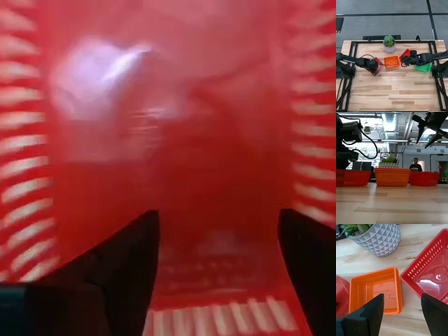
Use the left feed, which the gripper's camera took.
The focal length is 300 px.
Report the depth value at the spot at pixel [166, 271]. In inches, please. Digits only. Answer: 5.1
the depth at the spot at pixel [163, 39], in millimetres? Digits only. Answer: 116
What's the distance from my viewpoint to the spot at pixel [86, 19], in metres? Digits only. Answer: 0.116
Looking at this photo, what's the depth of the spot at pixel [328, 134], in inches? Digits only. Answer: 4.6
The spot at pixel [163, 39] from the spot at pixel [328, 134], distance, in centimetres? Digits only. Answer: 7.5
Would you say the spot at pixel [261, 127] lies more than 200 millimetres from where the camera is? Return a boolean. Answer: False
